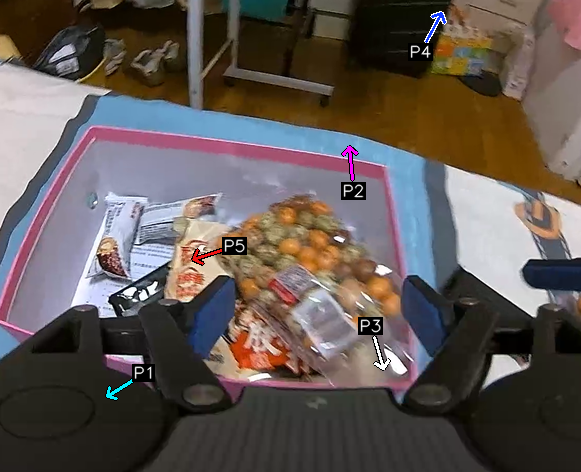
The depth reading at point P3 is 9.6 inches.
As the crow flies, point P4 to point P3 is 56.1 inches.
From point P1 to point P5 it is 9.5 inches.
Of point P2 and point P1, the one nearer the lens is point P1.
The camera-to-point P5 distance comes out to 11.6 inches.
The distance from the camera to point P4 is 47.5 inches.
